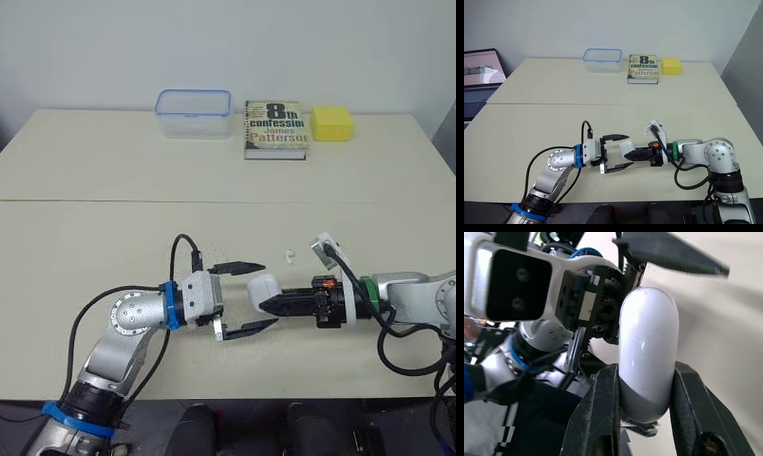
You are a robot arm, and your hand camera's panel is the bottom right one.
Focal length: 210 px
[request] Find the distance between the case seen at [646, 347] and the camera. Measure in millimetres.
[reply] approx. 73 millimetres
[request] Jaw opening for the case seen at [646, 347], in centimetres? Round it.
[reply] approx. 2 centimetres
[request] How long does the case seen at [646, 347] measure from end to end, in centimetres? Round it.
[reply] approx. 5 centimetres
